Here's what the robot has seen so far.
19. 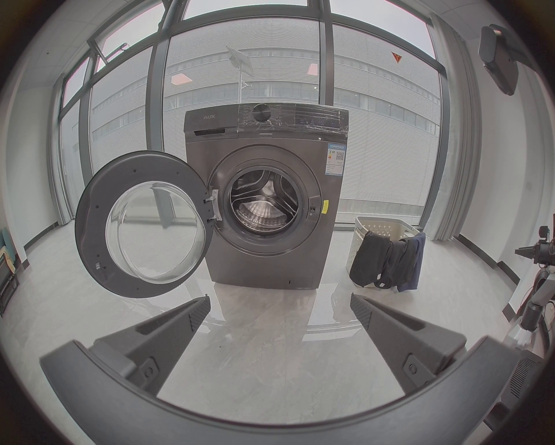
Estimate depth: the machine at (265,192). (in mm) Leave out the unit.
801
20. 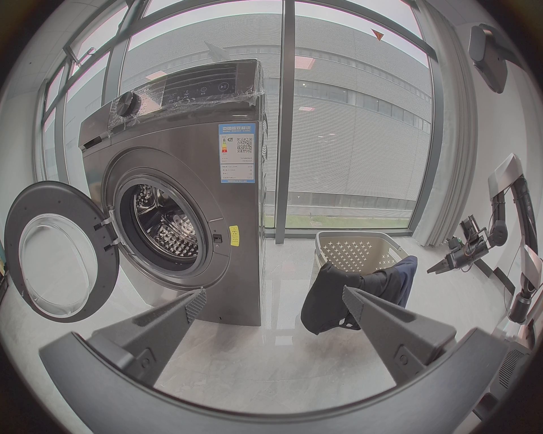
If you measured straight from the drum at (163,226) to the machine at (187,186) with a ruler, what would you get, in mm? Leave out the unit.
516
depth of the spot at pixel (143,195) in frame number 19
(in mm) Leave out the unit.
310
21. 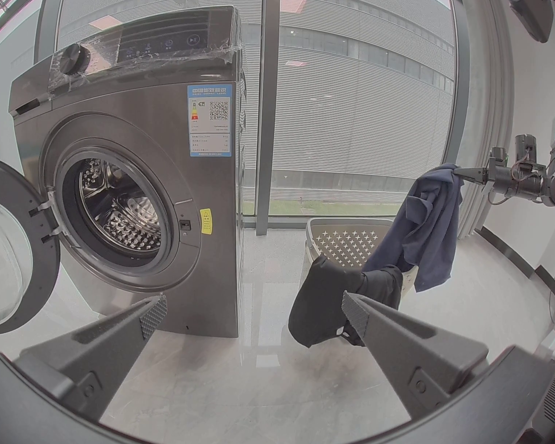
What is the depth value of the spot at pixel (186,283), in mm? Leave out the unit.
412
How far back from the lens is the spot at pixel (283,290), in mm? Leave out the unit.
808
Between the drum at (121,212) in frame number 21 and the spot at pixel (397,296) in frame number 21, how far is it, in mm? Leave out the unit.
974
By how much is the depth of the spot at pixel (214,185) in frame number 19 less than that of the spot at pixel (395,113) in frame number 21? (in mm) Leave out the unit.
473
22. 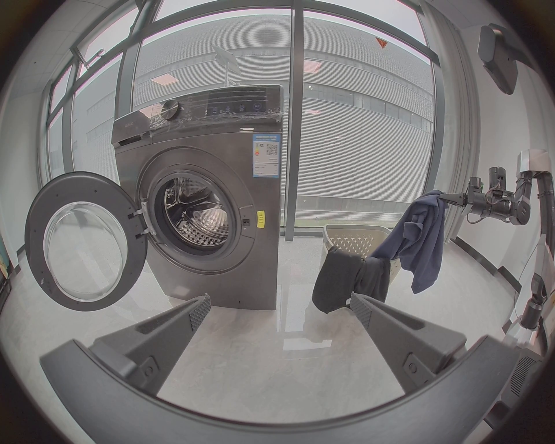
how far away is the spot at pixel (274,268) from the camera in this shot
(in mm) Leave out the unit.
512
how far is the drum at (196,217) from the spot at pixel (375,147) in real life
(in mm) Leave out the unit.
1432
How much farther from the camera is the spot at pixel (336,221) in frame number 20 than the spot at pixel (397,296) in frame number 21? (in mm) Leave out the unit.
755
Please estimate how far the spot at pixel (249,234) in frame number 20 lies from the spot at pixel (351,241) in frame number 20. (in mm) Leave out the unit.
516
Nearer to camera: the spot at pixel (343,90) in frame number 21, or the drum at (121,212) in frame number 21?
drum at (121,212) in frame number 21
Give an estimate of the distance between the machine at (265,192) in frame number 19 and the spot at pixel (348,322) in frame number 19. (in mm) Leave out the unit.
775
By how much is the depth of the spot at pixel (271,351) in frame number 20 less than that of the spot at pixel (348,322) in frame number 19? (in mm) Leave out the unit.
138
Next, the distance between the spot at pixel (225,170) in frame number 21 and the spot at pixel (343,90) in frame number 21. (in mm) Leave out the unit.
1023
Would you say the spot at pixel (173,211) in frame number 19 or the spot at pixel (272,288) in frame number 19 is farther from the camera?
spot at pixel (272,288) in frame number 19
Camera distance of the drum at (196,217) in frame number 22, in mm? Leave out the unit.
757
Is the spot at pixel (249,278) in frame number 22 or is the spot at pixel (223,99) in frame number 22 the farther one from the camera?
spot at pixel (249,278) in frame number 22
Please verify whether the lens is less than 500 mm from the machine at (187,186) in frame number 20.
yep
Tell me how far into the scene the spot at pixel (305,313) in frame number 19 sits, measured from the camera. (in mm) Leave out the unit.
641
